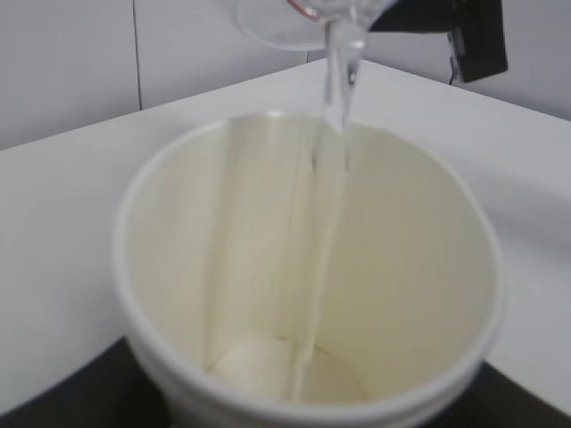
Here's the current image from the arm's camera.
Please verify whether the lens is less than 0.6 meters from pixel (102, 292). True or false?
True.

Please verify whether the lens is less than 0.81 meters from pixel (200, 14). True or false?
True.

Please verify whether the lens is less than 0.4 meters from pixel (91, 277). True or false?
True.

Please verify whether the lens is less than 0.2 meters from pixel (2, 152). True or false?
False.

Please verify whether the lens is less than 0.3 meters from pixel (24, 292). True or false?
True.

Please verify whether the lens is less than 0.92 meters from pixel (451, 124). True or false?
True.

